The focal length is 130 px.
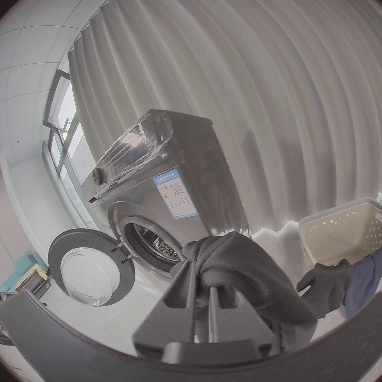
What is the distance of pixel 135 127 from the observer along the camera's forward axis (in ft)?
0.785

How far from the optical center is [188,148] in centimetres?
29.1

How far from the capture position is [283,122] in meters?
0.524

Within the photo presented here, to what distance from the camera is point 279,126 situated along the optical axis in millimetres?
552

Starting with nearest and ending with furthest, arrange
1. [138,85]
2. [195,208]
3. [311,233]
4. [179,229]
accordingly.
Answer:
1. [195,208]
2. [179,229]
3. [311,233]
4. [138,85]

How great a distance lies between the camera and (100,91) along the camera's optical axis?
2.611ft

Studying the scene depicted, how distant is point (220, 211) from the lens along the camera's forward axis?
360 mm

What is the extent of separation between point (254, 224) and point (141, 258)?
755 mm

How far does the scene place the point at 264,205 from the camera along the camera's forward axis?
0.769 meters

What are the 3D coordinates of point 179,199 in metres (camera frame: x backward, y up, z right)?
(-0.272, -0.017, -0.025)

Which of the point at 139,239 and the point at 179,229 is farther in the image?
the point at 139,239

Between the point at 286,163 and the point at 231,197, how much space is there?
17.95 inches

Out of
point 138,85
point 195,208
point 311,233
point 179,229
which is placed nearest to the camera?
point 195,208

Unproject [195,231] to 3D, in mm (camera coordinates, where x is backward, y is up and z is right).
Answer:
(-297, -97, 11)

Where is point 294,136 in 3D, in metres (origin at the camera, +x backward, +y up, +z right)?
(-0.505, 0.282, 0.521)

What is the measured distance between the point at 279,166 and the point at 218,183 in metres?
0.522

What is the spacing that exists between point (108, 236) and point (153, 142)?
1.721ft

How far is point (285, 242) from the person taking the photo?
67.1cm

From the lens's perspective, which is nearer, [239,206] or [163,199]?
[163,199]

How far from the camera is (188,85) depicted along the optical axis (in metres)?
0.583

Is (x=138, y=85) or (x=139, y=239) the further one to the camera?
(x=138, y=85)

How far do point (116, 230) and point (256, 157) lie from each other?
31.24 inches

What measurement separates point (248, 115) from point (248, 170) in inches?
12.77
